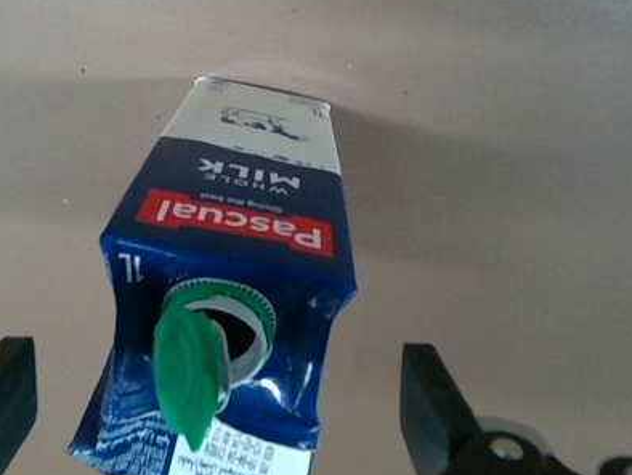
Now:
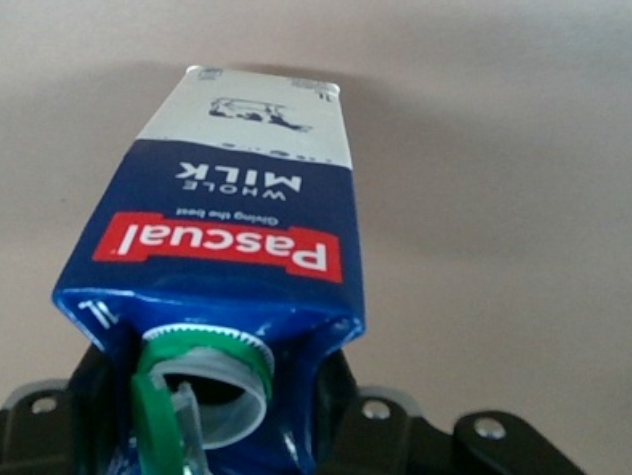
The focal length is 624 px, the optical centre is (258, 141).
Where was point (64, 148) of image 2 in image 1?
[167, 59]
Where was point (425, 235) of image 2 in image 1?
[558, 186]
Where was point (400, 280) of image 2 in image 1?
[521, 232]
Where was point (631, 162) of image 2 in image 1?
out of view
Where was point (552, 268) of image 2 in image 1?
out of view
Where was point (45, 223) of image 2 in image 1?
[138, 141]
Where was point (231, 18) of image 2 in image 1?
out of view
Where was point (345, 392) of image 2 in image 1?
on the gripper
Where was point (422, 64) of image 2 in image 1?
out of view
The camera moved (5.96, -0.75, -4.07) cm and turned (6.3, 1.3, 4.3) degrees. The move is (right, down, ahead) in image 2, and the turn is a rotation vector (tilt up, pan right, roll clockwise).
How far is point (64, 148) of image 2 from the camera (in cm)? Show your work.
In image 1: (167, 59)
Lens distortion: small
With the camera's turn undone = (167, 59) rotated by (-6.3, -1.3, -4.3) degrees = (150, 135)
Disparity in x = 150 - 64 = 86 px
Pixels from centre = 150 - 258 = -108 px
Depth = (focal length · move right - pixels from centre · move ahead) / disparity = (624 · 5.96 - (-108) · (-4.07)) / 86 = (3719.04 - 439.56) / 86 = 3279.48 / 86 = 38.1 cm
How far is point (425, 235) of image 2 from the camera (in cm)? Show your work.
In image 1: (558, 186)
Lens distortion: small
With the camera's turn undone = (558, 186) rotated by (-6.3, -1.3, -4.3) degrees = (549, 233)
Disparity in x = 549 - 425 = 124 px
Pixels from centre = 549 - 258 = 291 px
Depth = (focal length · move right - pixels from centre · move ahead) / disparity = (624 · 5.96 - 291 · (-4.07)) / 124 = (3719.04 - (-1184.37)) / 124 = 4903.41 / 124 = 39.5 cm
